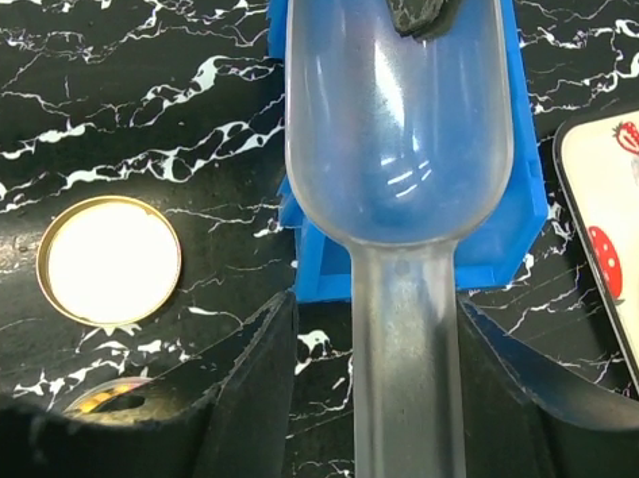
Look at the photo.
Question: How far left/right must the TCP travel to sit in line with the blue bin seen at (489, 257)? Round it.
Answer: 8 cm right

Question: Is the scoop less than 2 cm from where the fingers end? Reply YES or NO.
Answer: NO

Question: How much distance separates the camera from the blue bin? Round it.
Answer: 37 cm

